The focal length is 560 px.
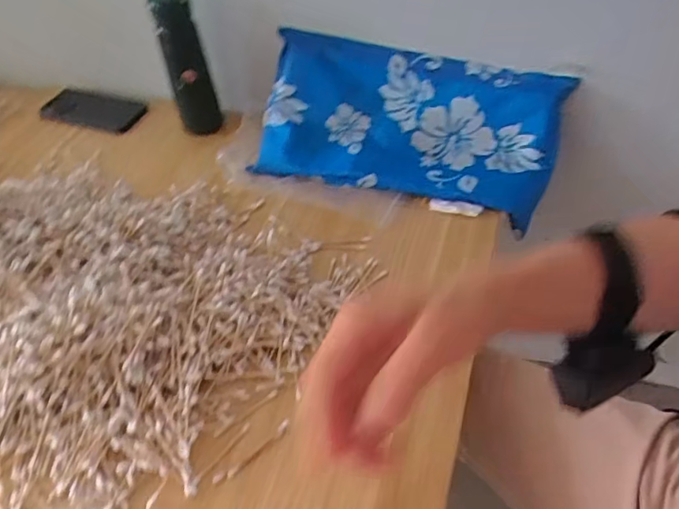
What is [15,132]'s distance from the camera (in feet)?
2.616

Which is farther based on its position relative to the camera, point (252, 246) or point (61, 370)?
point (252, 246)

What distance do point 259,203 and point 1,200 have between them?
0.928 feet

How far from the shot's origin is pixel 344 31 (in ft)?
2.081

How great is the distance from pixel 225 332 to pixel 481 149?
356 mm

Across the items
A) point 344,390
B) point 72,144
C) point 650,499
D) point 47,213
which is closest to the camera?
point 344,390

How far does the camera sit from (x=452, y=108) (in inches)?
25.14

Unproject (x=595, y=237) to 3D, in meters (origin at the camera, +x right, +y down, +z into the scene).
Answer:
(0.160, -0.011, 0.344)

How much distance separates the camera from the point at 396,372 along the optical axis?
0.244 meters

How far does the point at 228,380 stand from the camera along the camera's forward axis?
527 mm

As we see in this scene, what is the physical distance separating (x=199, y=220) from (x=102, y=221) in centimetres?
11.3

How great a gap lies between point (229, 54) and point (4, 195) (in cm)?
31.4

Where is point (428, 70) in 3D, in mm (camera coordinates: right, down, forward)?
(100, -206, 629)

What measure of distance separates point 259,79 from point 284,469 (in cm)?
49.7

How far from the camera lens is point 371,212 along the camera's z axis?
64.2 cm

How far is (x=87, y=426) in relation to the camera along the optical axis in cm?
48.5

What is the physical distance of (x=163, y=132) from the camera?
752 mm

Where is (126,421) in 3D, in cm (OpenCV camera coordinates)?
(-18.7, 14.7, 48.8)

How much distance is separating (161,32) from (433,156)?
0.350m

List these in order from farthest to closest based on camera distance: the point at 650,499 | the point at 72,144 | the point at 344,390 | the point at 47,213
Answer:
the point at 72,144 > the point at 47,213 > the point at 650,499 > the point at 344,390

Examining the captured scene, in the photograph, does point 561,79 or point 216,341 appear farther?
point 561,79

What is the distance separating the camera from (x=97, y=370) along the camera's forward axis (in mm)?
500

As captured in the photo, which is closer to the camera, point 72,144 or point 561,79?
point 561,79
